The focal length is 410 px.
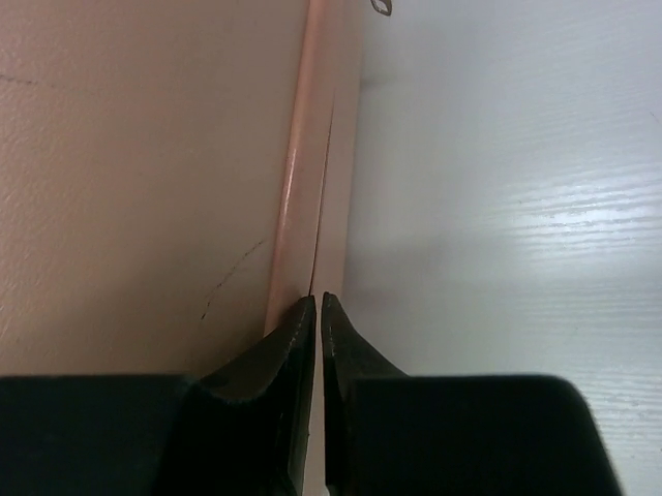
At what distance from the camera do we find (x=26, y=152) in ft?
0.26

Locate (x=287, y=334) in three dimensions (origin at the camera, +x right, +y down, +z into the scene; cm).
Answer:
(-1.1, 2.2, 10.4)

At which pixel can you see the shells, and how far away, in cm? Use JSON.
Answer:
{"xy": [134, 155], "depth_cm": 9.9}

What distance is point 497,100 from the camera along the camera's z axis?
0.777 feet

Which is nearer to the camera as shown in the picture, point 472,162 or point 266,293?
point 266,293

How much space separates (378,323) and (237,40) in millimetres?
184

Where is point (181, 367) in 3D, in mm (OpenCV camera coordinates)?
(-41, 32, 111)

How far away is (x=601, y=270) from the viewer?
0.21 m

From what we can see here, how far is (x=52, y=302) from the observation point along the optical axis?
0.08 metres

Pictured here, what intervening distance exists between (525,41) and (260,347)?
0.23 meters

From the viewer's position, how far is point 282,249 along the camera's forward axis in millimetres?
144

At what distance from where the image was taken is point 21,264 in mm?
79

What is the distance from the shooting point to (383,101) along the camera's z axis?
0.26 meters

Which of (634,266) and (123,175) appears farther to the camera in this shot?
(634,266)

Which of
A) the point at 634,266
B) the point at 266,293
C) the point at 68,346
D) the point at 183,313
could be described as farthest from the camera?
the point at 634,266

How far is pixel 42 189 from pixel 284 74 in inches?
3.59

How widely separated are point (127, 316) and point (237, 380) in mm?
40

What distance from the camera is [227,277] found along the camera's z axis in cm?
12.5
